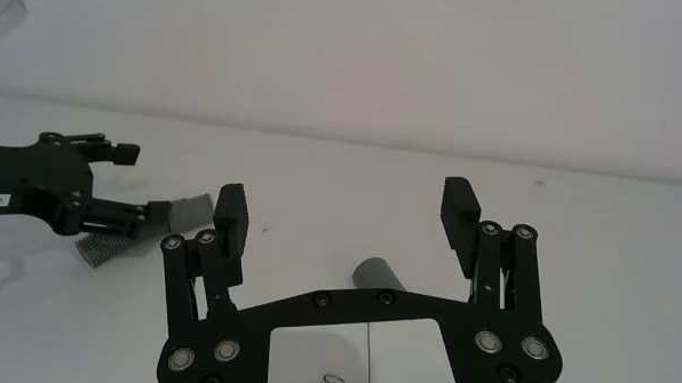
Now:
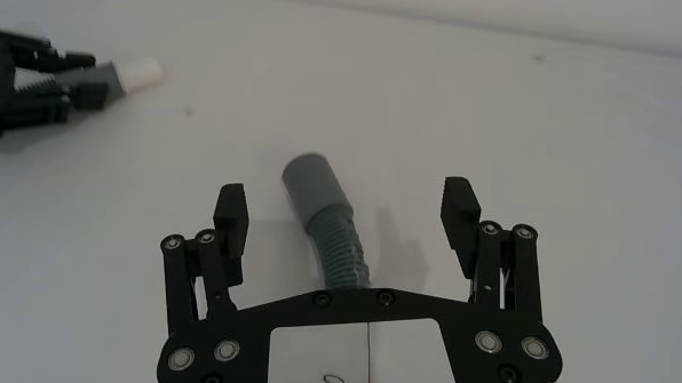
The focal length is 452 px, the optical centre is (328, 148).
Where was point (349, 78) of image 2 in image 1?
[393, 190]
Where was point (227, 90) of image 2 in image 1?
[293, 199]
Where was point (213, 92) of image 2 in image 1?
[282, 199]
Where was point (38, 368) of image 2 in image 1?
out of view
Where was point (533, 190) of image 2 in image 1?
[557, 283]
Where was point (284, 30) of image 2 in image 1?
[335, 150]
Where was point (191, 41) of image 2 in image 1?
[259, 158]
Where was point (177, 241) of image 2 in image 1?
on the gripper
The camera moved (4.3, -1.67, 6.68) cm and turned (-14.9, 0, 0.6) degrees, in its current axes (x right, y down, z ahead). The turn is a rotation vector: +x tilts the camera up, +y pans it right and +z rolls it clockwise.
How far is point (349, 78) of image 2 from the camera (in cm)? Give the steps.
In image 1: (393, 190)
Lens distortion: small
Without the rotation = (393, 190) rotated by (14.9, 0, -0.6) degrees = (393, 71)
Disparity in x = 393 - 349 = 44 px
Pixels from centre = 393 - 328 = 65 px
Depth = (focal length * move right - pixels from centre * move ahead) / disparity = (452 * 4.3 - 65 * 6.68) / 44 = (1943.6 - 434.2) / 44 = 1509.4 / 44 = 34.3 cm
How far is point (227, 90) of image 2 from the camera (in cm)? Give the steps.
In image 1: (293, 199)
Lens distortion: small
Without the rotation = (293, 199) rotated by (14.9, 0, -0.6) degrees = (293, 81)
Disparity in x = 293 - 227 = 66 px
Pixels from centre = 293 - 328 = -35 px
Depth = (focal length * move right - pixels from centre * move ahead) / disparity = (452 * 4.3 - (-35) * 6.68) / 66 = (1943.6 - (-233.8)) / 66 = 2177.4 / 66 = 33.0 cm
